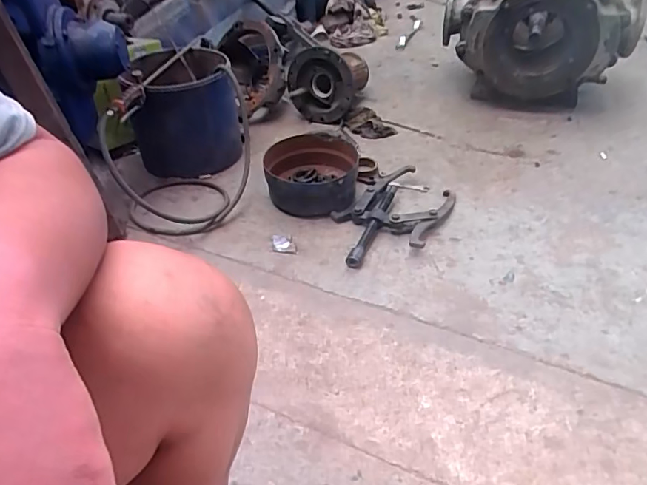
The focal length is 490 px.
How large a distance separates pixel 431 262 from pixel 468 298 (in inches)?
5.40

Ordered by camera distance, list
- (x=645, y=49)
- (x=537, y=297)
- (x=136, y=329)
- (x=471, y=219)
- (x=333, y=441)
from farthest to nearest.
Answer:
1. (x=645, y=49)
2. (x=471, y=219)
3. (x=537, y=297)
4. (x=333, y=441)
5. (x=136, y=329)

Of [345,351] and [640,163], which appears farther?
[640,163]

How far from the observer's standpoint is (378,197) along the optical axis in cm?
133.1

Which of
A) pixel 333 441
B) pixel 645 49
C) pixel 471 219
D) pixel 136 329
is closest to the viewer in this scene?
pixel 136 329

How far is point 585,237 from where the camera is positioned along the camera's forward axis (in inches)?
48.36

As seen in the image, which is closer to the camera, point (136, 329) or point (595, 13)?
point (136, 329)

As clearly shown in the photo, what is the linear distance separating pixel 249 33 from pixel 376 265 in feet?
3.73

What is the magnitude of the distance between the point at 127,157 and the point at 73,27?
0.57 meters

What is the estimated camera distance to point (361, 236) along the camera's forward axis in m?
1.20

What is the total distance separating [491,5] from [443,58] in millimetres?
494

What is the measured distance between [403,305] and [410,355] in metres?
0.13

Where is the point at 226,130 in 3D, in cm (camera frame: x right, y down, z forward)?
(-28.7, -33.1, 144.6)

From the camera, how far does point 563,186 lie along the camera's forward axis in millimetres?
1380

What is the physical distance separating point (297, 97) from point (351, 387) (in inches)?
45.48

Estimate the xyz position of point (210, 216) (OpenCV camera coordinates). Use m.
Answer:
(-0.313, -0.073, 1.362)

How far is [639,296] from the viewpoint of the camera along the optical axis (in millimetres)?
1073

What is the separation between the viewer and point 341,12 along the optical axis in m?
2.23

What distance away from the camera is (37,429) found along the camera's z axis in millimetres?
173

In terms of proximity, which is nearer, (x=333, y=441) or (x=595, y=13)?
(x=333, y=441)

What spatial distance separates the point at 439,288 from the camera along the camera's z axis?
111.0cm

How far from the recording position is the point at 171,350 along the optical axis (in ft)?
1.01

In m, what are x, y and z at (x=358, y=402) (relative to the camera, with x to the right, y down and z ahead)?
(0.064, 0.292, 0.893)
